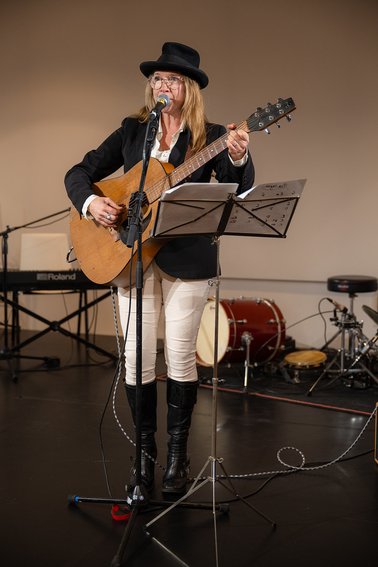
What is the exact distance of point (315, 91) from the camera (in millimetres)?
4988

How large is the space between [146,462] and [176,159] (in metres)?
1.23

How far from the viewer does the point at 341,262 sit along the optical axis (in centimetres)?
500

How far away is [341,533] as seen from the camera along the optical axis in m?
1.89

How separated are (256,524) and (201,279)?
941 mm

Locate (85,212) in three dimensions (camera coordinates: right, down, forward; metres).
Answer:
(-0.40, -0.28, 2.06)

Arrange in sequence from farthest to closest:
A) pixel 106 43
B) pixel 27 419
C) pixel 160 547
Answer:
pixel 106 43, pixel 27 419, pixel 160 547

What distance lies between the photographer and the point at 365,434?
294 centimetres

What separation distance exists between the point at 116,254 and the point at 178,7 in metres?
4.34

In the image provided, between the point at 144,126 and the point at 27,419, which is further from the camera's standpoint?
the point at 27,419

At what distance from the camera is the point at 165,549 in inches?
70.2

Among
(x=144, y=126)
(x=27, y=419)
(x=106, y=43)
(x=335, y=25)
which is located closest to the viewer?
(x=144, y=126)

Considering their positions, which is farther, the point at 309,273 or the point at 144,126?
the point at 309,273

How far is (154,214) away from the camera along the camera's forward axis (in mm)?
1954

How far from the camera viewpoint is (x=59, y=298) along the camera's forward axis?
6.19 meters

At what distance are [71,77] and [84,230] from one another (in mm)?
4321

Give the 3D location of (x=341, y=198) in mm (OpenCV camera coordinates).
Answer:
(1442, -809, 4984)

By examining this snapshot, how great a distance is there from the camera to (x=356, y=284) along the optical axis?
4.14 meters

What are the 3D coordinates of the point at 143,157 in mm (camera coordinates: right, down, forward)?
(-148, -410, 1717)

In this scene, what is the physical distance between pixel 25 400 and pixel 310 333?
2856 millimetres

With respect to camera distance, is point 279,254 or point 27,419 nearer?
point 27,419

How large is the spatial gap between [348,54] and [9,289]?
3674 mm

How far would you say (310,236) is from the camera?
16.8ft
